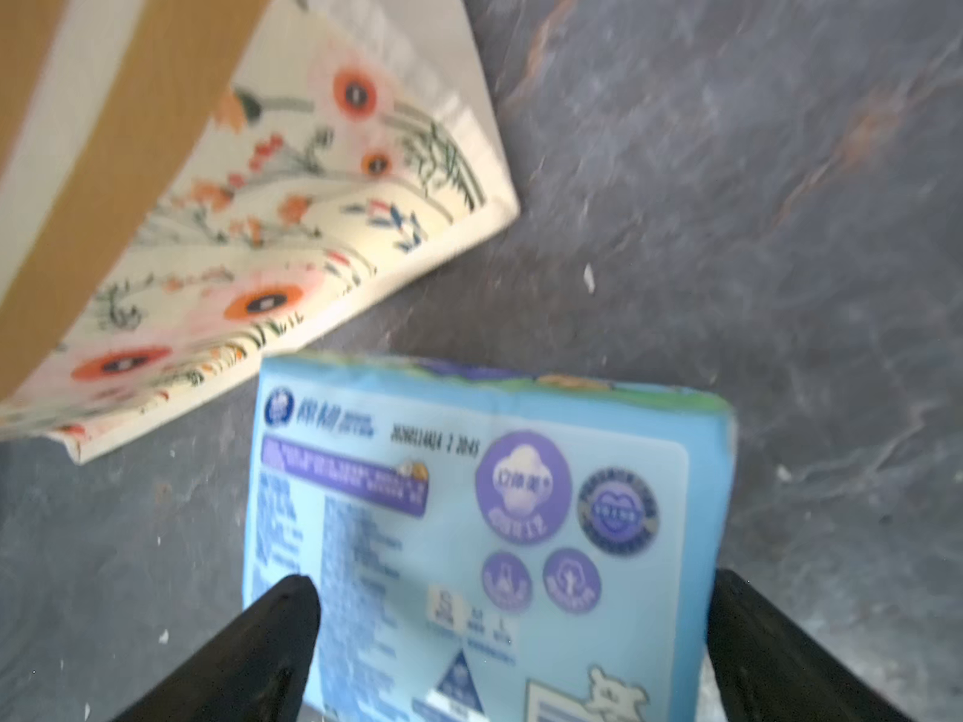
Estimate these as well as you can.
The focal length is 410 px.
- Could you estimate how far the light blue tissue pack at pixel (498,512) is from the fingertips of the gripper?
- 20mm from the fingertips.
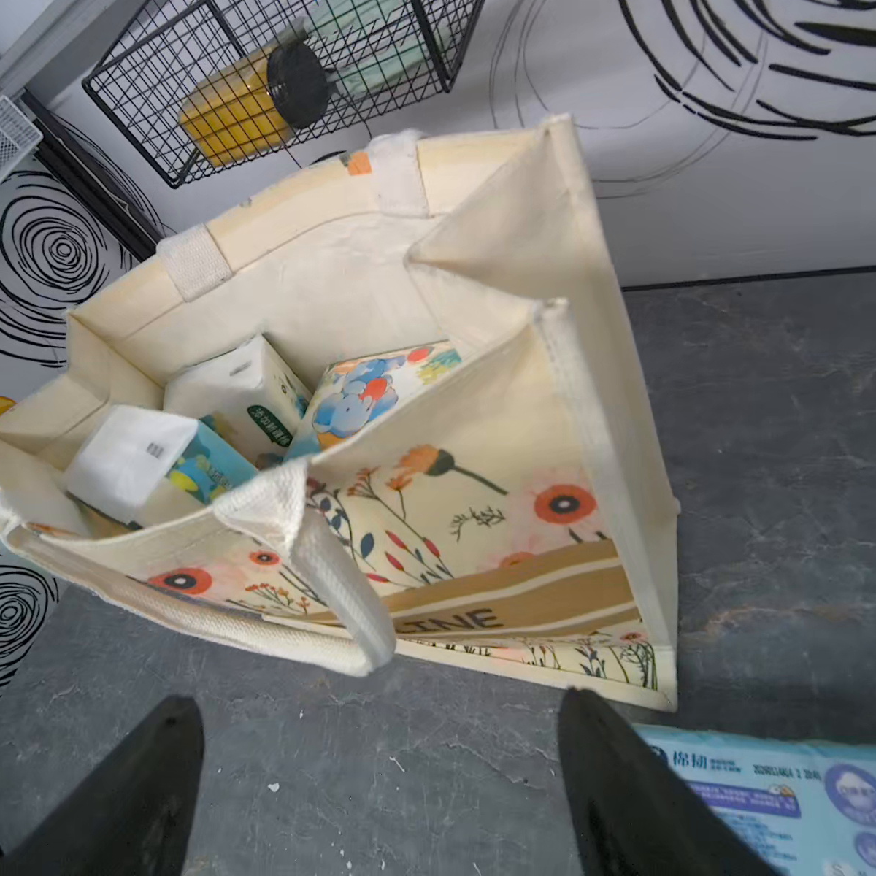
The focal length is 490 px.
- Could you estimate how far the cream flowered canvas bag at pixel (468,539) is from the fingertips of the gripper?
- 125mm from the fingertips.
